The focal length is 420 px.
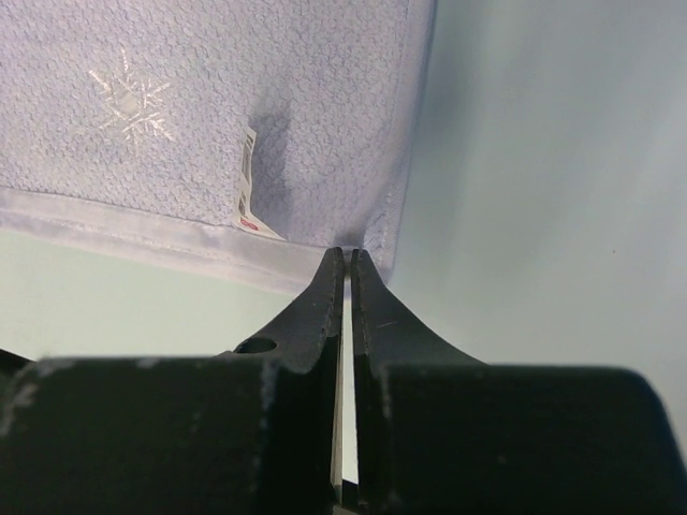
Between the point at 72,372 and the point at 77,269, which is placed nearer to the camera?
the point at 72,372

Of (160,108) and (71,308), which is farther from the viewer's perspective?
(71,308)

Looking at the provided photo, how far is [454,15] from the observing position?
0.452ft

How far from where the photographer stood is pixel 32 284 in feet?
0.809

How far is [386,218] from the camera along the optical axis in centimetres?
16.9

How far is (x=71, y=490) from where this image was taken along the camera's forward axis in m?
0.035

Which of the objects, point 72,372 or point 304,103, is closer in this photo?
point 72,372

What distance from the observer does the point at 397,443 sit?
0.036m

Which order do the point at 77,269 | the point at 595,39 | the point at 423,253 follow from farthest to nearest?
the point at 77,269, the point at 423,253, the point at 595,39

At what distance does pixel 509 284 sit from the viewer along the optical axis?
0.164 meters

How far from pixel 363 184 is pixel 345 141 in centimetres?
1.8

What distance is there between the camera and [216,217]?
192mm

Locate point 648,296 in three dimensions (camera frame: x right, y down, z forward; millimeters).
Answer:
(109, 13, 151)

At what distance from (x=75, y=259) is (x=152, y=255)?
5.4cm

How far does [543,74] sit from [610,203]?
0.050m

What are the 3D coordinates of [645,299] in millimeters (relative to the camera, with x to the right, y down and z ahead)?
(109, 14, 152)

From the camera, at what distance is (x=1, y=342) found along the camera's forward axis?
0.277 metres

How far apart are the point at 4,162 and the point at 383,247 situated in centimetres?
20.4

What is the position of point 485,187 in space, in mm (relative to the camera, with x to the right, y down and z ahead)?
(50, -27, 154)

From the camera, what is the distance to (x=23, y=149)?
211 millimetres

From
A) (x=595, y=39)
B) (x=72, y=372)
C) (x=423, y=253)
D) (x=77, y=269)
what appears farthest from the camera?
(x=77, y=269)

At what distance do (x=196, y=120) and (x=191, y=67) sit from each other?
0.83 inches

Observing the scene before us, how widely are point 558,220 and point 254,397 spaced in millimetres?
143
